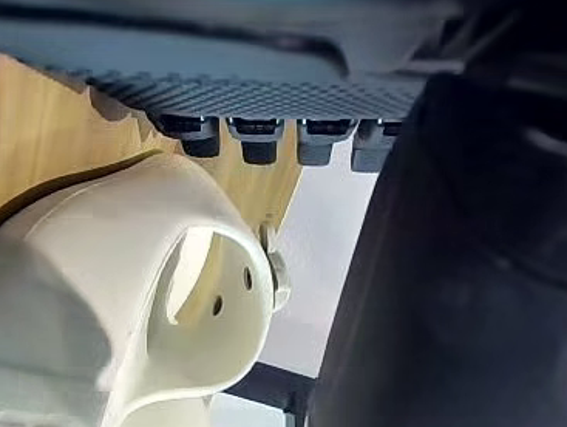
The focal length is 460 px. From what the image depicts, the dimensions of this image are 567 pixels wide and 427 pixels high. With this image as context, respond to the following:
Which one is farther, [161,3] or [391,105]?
[391,105]

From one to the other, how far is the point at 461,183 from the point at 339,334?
0.089ft

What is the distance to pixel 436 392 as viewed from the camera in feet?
0.153

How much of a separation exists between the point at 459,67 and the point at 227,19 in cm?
2.2

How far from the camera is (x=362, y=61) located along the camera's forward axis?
0.045 m

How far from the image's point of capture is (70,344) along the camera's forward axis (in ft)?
0.270

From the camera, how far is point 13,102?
3.12 inches

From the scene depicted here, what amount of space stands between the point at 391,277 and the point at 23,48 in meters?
0.046

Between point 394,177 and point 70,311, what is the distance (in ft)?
0.217

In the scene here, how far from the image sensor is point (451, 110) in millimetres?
44

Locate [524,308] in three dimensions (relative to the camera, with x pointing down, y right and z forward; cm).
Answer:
(0.9, 2.2, 4.1)

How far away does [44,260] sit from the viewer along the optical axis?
0.288 feet

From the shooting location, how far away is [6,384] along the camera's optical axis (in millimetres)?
78

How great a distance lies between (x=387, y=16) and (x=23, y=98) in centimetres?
6.8

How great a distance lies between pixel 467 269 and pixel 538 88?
0.68 inches

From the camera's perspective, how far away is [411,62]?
4.5cm

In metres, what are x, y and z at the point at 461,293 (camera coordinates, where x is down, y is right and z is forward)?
(0.008, 0.017, 0.044)

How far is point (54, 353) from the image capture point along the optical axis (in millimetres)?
81

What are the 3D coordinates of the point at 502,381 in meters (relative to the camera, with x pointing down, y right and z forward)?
(0.016, 0.021, 0.044)
